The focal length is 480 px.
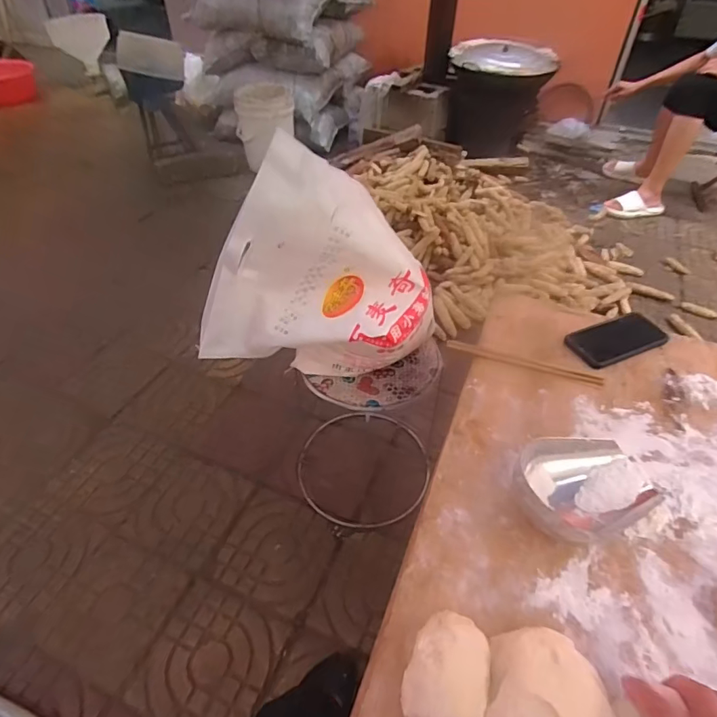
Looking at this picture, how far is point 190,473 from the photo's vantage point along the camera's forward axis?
124.7 centimetres

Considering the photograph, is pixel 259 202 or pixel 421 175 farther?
pixel 421 175

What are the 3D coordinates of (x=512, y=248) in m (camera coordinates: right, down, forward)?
(0.605, -0.432, 1.871)

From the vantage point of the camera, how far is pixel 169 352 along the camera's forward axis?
5.143 feet

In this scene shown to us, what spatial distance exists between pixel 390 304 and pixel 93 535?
3.005ft

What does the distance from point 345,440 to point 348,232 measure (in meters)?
0.725

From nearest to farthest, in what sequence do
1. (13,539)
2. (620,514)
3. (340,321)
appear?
(620,514) → (340,321) → (13,539)

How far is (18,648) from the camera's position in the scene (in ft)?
3.182

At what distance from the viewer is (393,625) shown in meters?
0.473

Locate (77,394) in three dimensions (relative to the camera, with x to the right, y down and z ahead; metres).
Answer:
(-0.815, 0.103, 1.383)

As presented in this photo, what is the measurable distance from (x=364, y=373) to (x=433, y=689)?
1.858ft

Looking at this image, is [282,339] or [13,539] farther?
[13,539]

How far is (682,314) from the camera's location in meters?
1.771

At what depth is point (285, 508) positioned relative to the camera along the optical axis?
119.1 centimetres

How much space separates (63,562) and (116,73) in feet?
7.076

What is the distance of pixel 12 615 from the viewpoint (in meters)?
1.017

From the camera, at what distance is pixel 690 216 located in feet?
7.424

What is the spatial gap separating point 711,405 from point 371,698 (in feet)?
2.039

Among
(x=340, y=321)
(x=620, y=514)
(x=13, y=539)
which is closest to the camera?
(x=620, y=514)

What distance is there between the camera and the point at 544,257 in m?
1.903

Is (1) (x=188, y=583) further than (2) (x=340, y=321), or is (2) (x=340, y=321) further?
(1) (x=188, y=583)

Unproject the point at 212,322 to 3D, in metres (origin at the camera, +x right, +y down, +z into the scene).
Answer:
(-0.243, -0.060, 0.795)

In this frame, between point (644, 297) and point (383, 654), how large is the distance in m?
1.768
